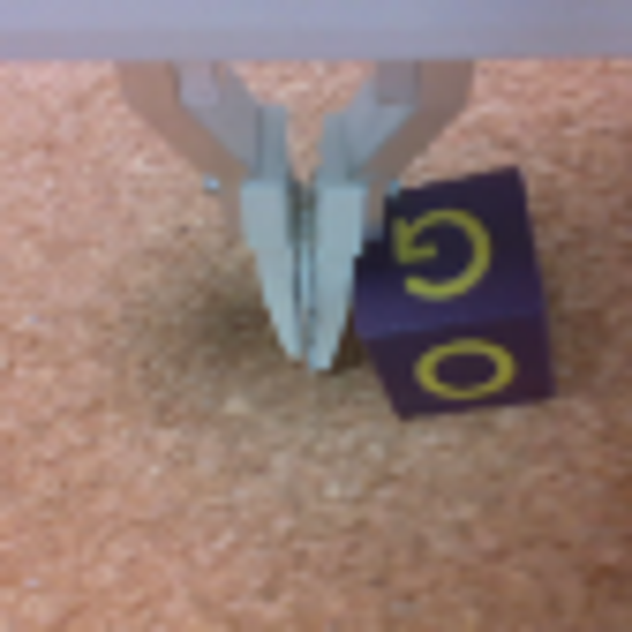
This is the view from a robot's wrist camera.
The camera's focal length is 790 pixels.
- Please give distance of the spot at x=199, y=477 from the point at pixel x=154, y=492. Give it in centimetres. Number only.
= 1.1
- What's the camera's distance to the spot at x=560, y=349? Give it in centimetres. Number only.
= 17.4
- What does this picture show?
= A closed metallic-looking gripper sits beside a dark purple block with yellow markings on a speckled brown surface.
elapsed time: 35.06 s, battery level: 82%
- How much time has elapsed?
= 35.06 s
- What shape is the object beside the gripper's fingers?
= A cube
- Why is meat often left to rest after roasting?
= Resting helps the meat keep more of its juices when it is sliced.
